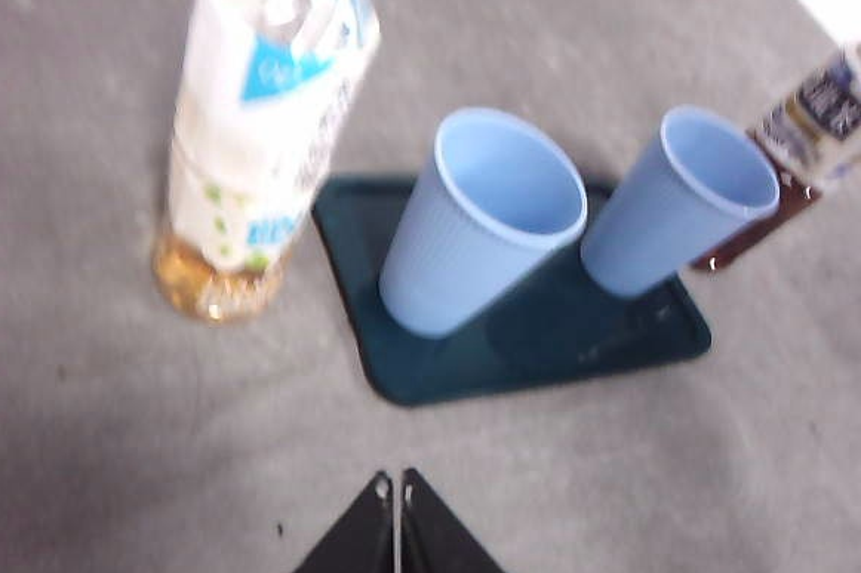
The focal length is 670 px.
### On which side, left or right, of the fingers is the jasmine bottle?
Left

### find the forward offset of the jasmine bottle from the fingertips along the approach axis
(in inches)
About 5.9 inches

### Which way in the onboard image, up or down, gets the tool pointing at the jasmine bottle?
Up

